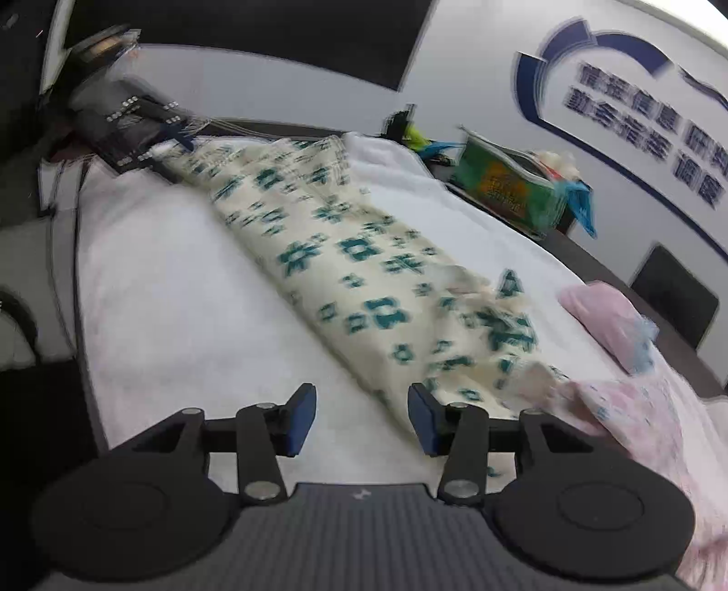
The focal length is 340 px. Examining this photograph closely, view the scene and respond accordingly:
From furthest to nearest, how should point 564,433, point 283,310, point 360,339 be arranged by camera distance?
point 283,310
point 360,339
point 564,433

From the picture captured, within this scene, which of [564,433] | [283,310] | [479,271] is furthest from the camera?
[479,271]

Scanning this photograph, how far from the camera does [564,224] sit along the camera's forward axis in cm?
149.8

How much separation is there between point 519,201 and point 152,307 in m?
0.731

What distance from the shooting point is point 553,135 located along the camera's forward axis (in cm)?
218.1

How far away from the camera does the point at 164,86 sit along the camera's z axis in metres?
1.424

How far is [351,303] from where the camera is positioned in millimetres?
222

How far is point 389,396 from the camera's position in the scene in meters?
0.193

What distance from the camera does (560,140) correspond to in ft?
7.036

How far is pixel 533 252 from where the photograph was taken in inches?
22.45

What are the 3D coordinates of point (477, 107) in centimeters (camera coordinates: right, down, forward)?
(99.9, -167.0, 256.5)

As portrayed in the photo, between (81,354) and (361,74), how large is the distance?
265.8cm

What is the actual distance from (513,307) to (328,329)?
159mm

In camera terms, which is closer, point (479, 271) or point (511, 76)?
point (479, 271)

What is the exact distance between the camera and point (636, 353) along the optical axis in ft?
1.107

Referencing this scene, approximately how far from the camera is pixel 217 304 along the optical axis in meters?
0.221

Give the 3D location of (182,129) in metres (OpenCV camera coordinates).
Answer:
(-0.211, -0.197, 0.325)

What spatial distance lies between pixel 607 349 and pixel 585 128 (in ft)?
8.201

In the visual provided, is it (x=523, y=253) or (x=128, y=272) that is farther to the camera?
(x=523, y=253)

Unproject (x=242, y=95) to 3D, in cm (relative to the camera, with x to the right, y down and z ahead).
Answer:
(-76.0, -127.3, 179.2)

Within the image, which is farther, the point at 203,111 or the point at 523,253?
the point at 203,111

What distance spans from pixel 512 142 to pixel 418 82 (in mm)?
948

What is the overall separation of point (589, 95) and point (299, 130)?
243.5cm
